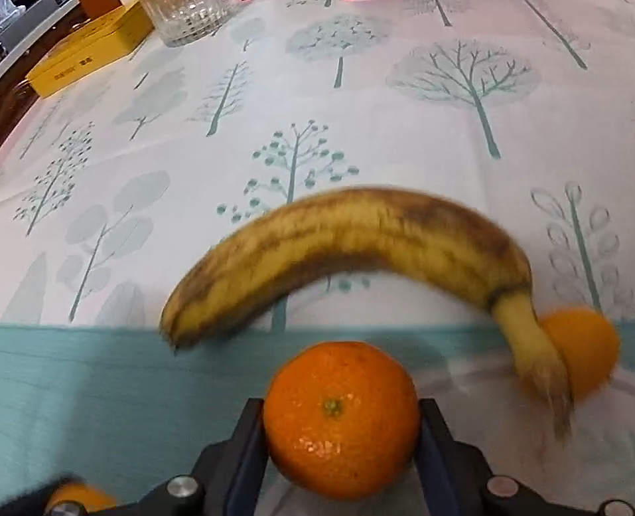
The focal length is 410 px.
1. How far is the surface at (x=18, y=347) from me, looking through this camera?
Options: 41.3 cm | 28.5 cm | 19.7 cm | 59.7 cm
19.7 cm
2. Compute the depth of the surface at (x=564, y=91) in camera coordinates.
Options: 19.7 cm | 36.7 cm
19.7 cm
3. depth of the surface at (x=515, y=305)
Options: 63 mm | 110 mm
110 mm
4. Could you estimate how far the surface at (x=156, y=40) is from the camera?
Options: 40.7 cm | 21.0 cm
40.7 cm
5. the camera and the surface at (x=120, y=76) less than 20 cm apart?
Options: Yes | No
No
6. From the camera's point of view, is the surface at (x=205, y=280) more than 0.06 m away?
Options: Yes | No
Yes
